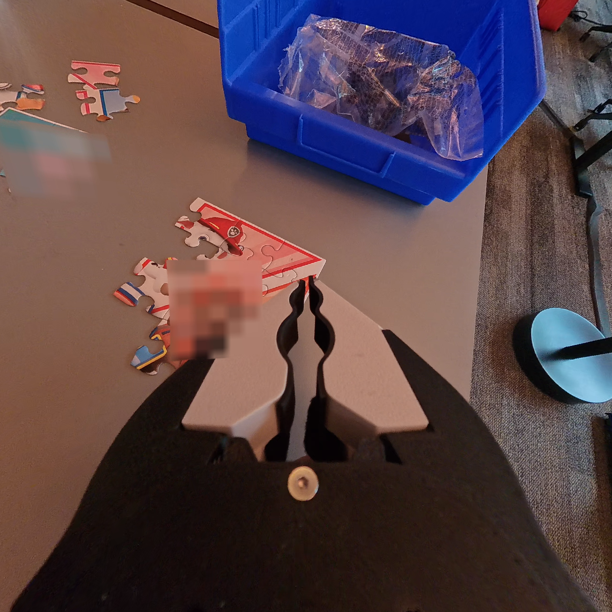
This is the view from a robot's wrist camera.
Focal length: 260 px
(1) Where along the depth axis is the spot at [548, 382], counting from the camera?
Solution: 95.3 cm
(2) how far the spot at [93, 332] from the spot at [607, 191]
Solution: 251.8 cm
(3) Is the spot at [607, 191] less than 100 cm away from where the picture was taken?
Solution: no
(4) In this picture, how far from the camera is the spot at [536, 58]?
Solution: 17.6 cm
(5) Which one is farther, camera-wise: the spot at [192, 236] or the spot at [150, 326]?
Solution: the spot at [192, 236]
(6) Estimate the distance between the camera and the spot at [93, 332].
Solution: 16.0 cm
